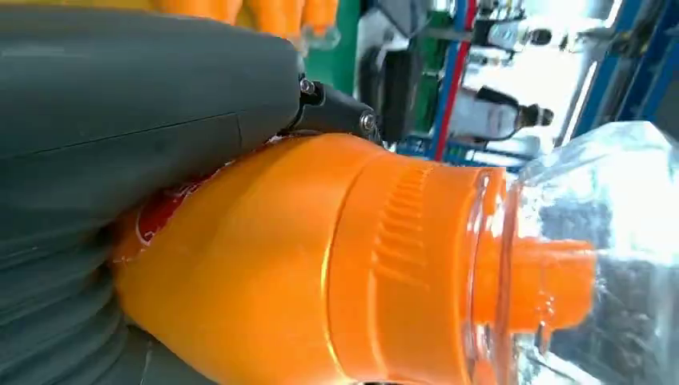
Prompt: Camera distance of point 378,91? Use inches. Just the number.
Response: 31.2

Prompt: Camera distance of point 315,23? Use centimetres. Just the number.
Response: 45.6

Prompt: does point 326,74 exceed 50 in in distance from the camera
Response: No.

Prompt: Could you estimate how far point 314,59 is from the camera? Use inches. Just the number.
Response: 22.5

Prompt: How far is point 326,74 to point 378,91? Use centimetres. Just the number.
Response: 20.1

